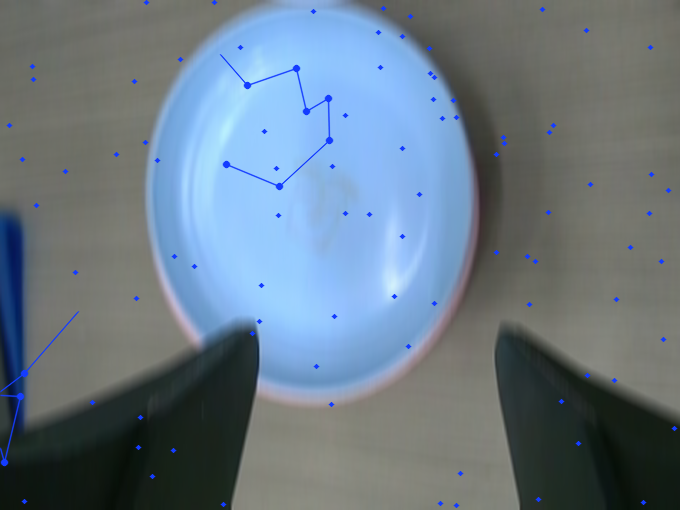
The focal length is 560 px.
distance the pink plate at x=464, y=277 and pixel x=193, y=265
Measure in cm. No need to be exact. roughly 17 centimeters
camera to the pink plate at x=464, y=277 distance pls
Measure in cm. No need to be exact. roughly 25 centimeters
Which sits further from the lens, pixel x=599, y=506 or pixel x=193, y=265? pixel x=193, y=265
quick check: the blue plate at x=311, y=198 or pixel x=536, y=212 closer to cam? pixel x=536, y=212
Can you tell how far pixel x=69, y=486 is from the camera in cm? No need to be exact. roughly 6 centimeters
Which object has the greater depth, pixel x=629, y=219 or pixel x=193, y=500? pixel x=629, y=219
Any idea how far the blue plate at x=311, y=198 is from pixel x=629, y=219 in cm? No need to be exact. roughly 16 centimeters
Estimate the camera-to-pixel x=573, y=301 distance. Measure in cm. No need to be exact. roughly 26 centimeters
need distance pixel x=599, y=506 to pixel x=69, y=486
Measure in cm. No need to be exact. roughly 7 centimeters
